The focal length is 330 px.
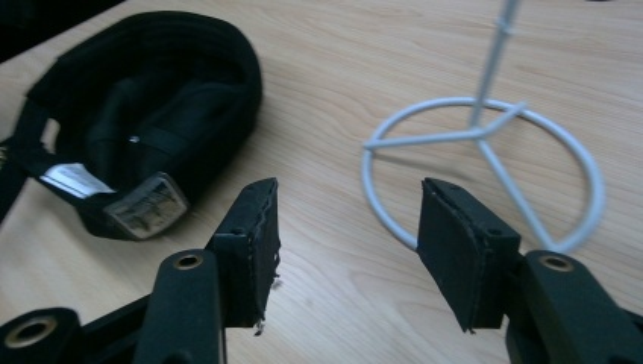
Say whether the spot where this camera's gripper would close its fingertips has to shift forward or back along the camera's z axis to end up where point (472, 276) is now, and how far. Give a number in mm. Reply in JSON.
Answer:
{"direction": "back", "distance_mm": 39}

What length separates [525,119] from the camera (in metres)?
0.23

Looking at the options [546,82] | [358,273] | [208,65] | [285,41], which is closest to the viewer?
[358,273]

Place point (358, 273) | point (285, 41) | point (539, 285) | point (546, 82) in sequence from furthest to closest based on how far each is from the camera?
point (285, 41)
point (546, 82)
point (358, 273)
point (539, 285)

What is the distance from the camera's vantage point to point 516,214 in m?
0.18

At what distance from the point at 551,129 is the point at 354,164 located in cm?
13.0

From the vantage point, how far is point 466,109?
24.0 centimetres

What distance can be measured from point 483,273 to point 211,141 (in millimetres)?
165

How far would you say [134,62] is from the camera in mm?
273

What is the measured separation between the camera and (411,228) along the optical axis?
0.613ft

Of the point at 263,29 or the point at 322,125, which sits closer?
the point at 322,125

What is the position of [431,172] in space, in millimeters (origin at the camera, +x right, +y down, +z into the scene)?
(70, -6, 210)

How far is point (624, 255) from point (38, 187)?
1.239ft

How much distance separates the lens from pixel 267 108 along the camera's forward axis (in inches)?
10.79

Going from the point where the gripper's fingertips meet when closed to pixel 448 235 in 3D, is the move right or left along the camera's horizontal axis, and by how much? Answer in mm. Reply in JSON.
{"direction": "right", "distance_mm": 23}

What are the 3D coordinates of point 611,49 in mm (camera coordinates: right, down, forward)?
(232, -106, 262)

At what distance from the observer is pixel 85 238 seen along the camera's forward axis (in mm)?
213

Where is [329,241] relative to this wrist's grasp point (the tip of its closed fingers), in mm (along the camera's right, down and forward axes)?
(-4, 28, 76)

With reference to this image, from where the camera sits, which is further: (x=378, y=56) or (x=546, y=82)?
(x=378, y=56)

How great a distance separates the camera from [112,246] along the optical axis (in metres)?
0.21

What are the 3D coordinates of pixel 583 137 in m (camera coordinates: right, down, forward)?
(0.168, -0.029, 0.210)

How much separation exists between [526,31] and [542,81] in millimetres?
76

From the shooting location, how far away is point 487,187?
19.7cm

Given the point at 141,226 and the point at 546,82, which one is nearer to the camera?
the point at 141,226

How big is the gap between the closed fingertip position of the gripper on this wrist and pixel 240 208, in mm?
42

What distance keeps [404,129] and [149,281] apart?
0.19m

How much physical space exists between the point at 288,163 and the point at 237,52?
0.10 metres
